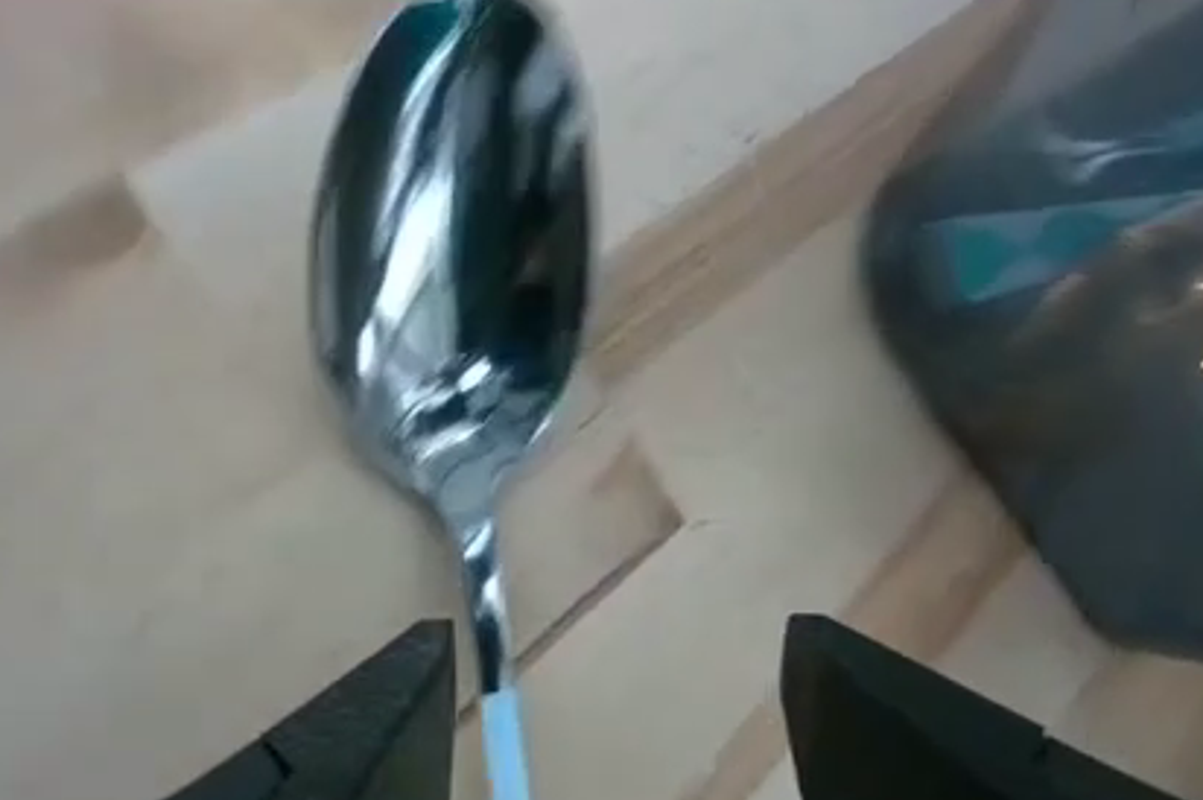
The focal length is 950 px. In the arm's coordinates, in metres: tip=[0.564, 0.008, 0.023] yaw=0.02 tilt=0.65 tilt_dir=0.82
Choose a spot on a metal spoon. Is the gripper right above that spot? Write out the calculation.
Metal spoon: pixel (454, 205)
Going straight down, the gripper lands at: (501, 643)
Error right in the image: about -0.017 m
Error up in the image: about 0.055 m
Image right, in the arm's axes = (cos(yaw), sin(yaw)) = (cos(0.02), sin(0.02)) = (1.000, 0.020)
Image up, in the arm's axes = (-sin(yaw), cos(yaw)) = (-0.020, 1.000)
Move = error right * image right + error up * image up = -0.017 * (1.000, 0.020) + 0.055 * (-0.020, 1.000) = (-0.018, 0.055) m
New position = tip + move = (0.564, 0.008) + (-0.018, 0.055) = (0.546, 0.063) m
Distance to move = sqrt((-0.018)^2 + 0.055^2) = 0.058 m
Lined up (within 0.02 m)? 0.058 >= 0.02, so no
